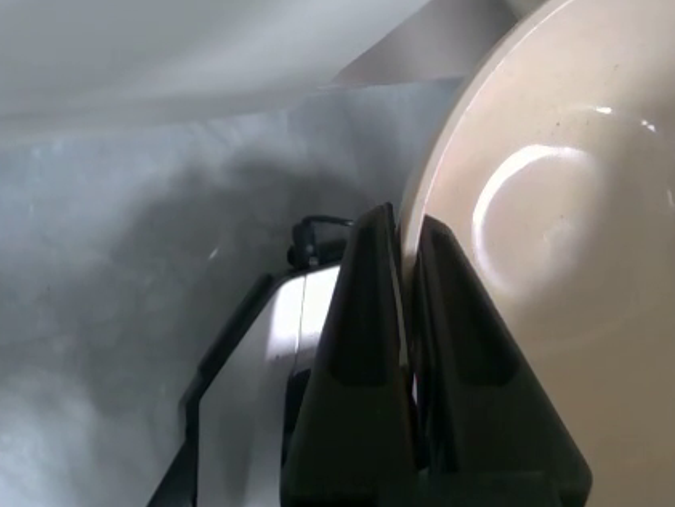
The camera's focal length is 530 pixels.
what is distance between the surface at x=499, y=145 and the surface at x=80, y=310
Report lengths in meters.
0.650 m
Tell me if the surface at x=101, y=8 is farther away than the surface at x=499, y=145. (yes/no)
yes
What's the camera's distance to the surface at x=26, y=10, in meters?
0.260 m
